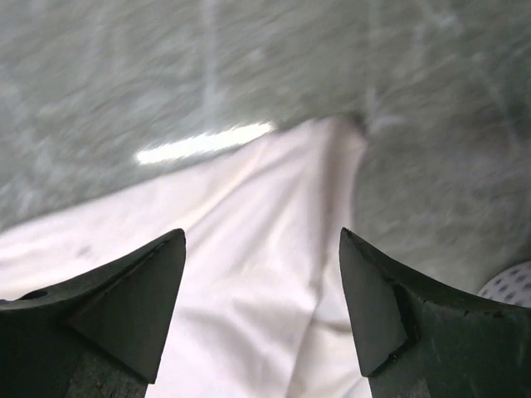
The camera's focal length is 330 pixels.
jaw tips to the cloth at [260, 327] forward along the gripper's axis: 1.1 cm
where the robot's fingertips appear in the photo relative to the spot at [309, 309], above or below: above
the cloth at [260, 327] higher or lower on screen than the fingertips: lower
